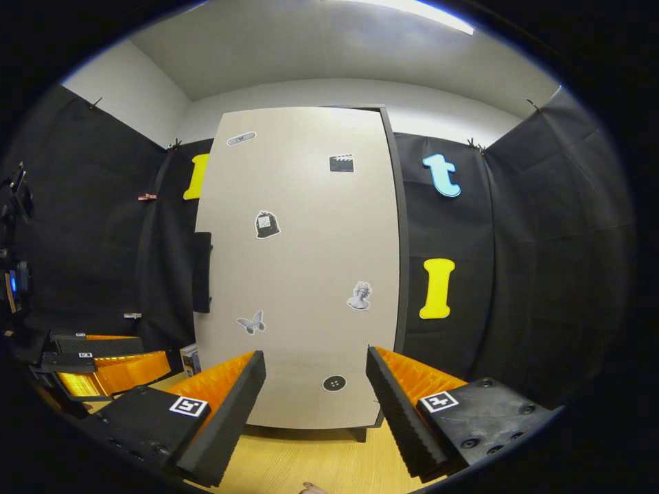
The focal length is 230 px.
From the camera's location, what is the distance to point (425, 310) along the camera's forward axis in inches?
37.03

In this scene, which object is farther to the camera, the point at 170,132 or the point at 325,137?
the point at 170,132

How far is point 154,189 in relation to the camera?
0.921m

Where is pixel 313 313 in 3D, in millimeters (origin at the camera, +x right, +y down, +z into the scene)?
(-24, 121, 335)

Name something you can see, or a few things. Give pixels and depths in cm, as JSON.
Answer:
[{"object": "stiff door", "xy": [298, 267], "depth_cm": 34.7}]

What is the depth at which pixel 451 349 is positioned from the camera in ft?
2.965

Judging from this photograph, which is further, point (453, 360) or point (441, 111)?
point (441, 111)

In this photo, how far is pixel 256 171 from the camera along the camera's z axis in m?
0.368

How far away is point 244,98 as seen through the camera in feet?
3.843

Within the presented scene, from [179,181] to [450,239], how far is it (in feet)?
4.772

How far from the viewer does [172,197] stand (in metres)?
0.921

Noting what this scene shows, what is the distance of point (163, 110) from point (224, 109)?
460 millimetres

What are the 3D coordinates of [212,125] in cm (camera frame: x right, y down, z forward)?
(-74.0, -92.1, 107.9)

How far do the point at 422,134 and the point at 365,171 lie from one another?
111.8cm

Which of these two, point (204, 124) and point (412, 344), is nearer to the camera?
point (412, 344)

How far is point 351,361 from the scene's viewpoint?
31.8cm

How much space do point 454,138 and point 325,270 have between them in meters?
1.424

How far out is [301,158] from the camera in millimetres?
373
